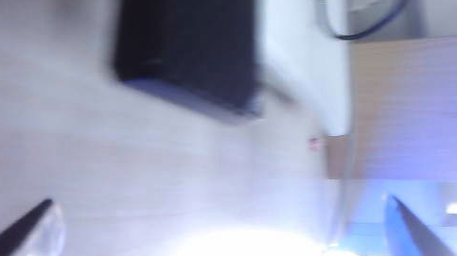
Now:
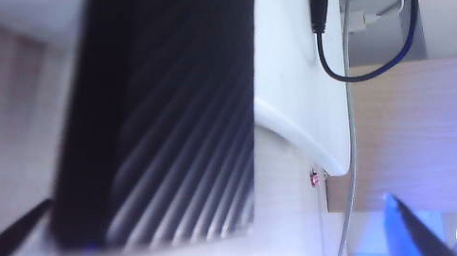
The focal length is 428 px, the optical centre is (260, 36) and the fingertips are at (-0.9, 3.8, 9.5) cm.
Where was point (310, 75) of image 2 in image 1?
[312, 35]
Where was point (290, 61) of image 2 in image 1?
[294, 20]
